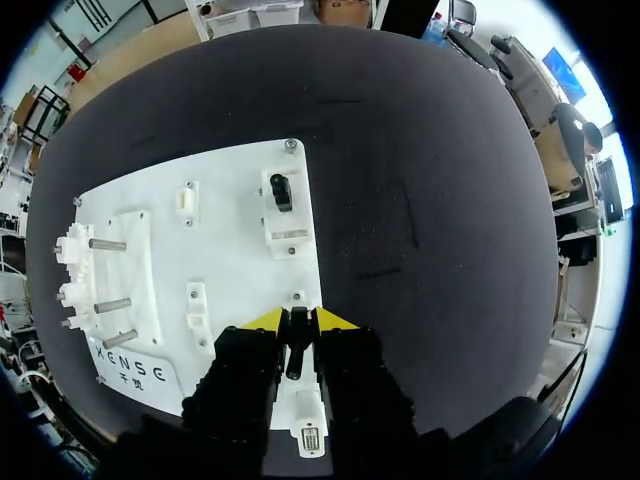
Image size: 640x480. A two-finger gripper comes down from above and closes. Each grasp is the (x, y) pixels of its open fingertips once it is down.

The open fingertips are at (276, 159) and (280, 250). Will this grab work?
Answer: Yes

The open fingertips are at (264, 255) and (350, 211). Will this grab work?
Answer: No

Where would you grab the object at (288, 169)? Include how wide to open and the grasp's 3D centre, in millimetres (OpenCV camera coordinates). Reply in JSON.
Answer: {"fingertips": [[253, 182], [314, 228]], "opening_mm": 49, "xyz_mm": [-15, -18, 128]}

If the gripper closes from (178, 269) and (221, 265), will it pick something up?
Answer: No

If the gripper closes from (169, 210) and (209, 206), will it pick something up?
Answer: Yes

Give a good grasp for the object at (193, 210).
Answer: [[171, 206], [207, 203]]

